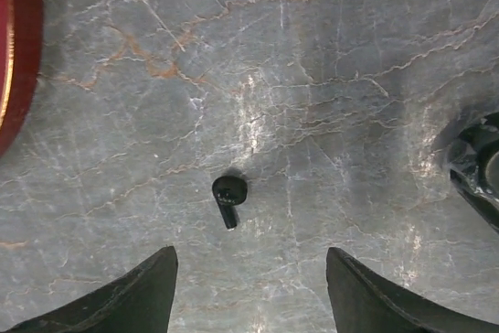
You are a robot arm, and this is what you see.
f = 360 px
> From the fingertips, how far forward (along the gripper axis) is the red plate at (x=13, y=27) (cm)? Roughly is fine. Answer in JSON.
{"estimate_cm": 8}
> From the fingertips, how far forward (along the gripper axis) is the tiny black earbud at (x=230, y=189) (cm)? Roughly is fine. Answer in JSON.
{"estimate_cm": 4}
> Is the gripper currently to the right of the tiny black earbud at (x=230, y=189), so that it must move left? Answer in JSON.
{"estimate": true}
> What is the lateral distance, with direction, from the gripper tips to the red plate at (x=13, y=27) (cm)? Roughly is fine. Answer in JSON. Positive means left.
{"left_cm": 11}
